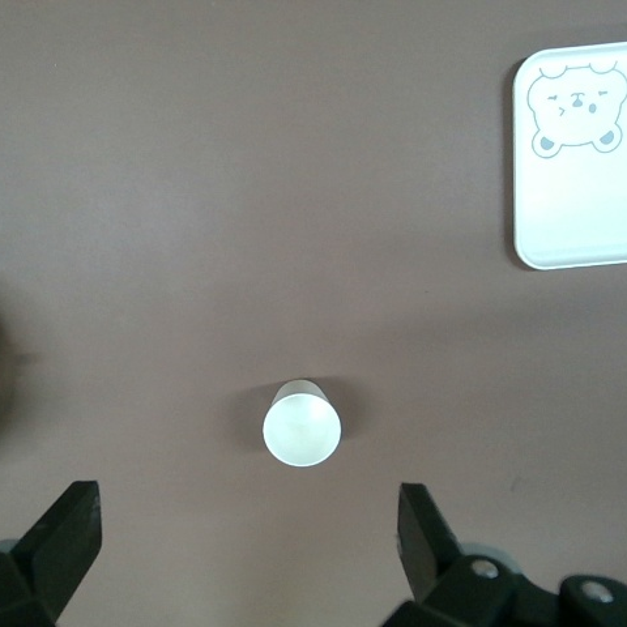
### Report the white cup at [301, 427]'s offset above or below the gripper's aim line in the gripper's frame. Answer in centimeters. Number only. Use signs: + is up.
-7.4

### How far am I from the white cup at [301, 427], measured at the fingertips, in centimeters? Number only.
34.0

